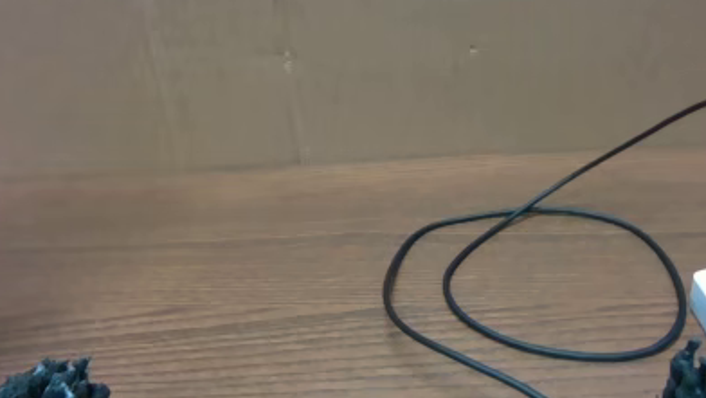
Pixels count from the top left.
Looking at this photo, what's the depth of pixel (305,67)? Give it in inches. 24.3in
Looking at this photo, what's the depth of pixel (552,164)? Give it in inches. 23.2in
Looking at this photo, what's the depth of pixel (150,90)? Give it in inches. 25.7in
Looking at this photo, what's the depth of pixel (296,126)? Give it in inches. 25.5in
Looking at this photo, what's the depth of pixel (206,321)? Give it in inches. 16.8in
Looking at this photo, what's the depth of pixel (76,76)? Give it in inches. 26.0in
